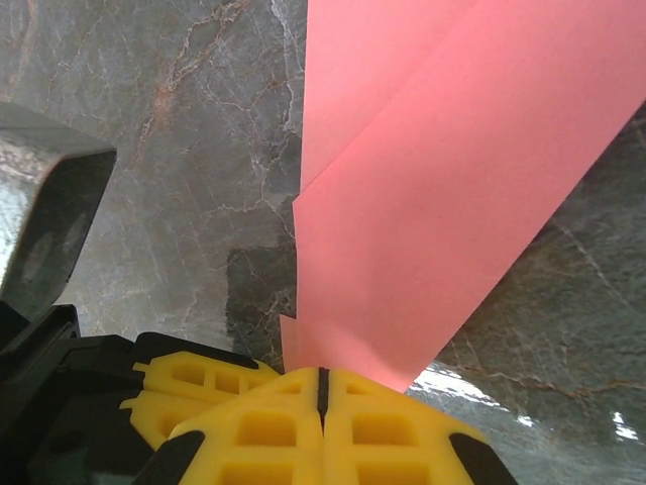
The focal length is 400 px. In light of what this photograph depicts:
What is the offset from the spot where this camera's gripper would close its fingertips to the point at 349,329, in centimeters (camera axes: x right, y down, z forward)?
(0.6, -1.0, 1.7)

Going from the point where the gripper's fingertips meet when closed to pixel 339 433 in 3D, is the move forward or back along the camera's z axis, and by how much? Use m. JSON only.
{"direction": "back", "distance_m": 0.030}

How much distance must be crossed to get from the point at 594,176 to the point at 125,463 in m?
0.11

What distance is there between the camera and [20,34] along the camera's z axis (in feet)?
0.66

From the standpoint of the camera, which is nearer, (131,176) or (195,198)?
(195,198)

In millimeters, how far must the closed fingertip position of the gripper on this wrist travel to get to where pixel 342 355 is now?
21

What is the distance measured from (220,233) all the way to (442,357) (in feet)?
0.28

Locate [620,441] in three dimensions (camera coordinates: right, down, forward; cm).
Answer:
(5.8, 4.0, 7.8)

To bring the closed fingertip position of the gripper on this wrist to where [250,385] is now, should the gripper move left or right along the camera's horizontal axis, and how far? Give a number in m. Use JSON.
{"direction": "left", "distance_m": 0.024}

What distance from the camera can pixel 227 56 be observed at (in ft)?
0.39

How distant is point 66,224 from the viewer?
3.42 inches

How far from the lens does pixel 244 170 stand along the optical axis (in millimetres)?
125

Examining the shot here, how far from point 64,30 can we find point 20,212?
0.15 meters

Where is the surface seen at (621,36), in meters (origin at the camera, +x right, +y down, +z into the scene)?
(0.049, -0.034, 0.065)

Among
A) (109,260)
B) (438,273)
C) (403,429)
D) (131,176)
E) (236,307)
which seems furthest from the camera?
(109,260)

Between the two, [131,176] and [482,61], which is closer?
[482,61]

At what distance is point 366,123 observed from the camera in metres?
0.09

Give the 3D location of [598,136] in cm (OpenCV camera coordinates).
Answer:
(4.8, -1.8, 7.0)

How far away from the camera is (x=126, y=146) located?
0.539 ft

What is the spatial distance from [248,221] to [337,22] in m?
0.06

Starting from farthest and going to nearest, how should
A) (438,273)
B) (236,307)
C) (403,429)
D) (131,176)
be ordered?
(131,176), (236,307), (438,273), (403,429)

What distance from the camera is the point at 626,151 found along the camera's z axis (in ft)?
0.22

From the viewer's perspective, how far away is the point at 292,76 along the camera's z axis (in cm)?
10.7

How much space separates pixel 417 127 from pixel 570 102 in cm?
2.9

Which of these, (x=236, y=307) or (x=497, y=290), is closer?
(x=497, y=290)

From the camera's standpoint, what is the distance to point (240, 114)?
0.398 ft

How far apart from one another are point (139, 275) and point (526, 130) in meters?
0.17
